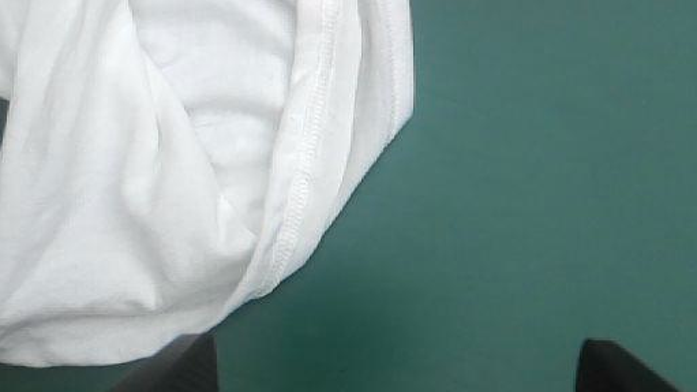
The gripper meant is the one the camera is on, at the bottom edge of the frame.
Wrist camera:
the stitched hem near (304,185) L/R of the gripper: left
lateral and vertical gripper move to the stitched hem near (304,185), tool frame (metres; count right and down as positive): [-0.040, 0.024]
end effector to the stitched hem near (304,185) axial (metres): 0.182
